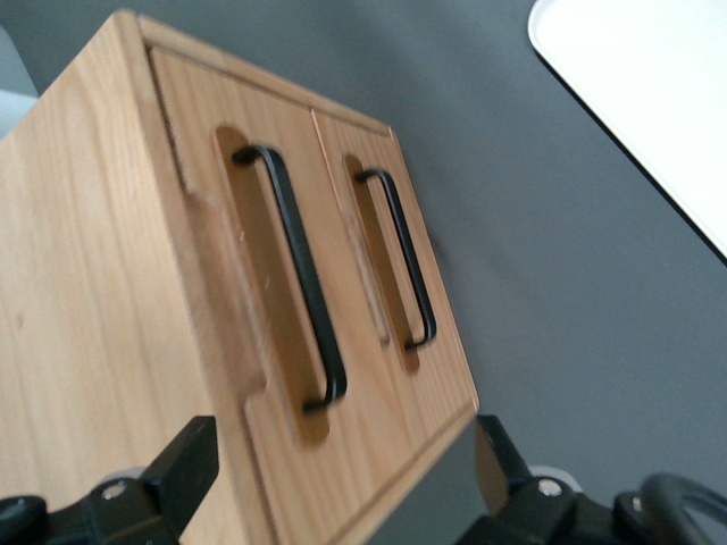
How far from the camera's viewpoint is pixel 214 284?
0.237 meters

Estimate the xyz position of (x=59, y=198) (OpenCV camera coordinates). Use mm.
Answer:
(-194, -47, 272)

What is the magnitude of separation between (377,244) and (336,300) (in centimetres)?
8.9

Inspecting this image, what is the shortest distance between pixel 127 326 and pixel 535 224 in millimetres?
375

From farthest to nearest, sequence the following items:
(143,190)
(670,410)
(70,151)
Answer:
(670,410) > (70,151) > (143,190)

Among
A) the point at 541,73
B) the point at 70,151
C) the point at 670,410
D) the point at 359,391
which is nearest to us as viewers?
the point at 70,151

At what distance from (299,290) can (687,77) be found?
375 mm

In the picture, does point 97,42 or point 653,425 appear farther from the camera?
point 653,425

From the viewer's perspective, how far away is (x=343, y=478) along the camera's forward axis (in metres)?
0.273

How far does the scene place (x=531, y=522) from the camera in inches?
3.31

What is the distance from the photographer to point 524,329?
461 millimetres

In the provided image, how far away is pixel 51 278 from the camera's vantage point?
11.14 inches

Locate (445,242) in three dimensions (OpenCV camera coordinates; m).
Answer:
(0.087, -0.035, 0.496)

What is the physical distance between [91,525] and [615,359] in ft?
1.453

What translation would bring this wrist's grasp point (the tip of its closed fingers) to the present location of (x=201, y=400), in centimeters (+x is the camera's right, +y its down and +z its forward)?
(-7.3, 1.0, 6.1)

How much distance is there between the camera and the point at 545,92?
16.85 inches

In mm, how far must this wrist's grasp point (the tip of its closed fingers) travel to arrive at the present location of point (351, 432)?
149

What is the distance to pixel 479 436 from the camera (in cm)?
12.7

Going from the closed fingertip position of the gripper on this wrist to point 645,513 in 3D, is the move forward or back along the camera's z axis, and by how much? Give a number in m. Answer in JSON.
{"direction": "back", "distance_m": 0.069}

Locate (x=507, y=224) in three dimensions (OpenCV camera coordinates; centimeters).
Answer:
(14.5, -5.1, 46.0)

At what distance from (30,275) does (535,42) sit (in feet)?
1.551

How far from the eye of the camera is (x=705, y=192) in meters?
0.373

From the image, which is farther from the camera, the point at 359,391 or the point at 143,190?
the point at 359,391

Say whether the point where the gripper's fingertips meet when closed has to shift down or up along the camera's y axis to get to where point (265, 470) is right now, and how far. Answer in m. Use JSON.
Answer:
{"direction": "down", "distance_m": 0.049}

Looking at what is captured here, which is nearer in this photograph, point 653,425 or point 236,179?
point 236,179

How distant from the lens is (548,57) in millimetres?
422

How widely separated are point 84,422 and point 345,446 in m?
0.167
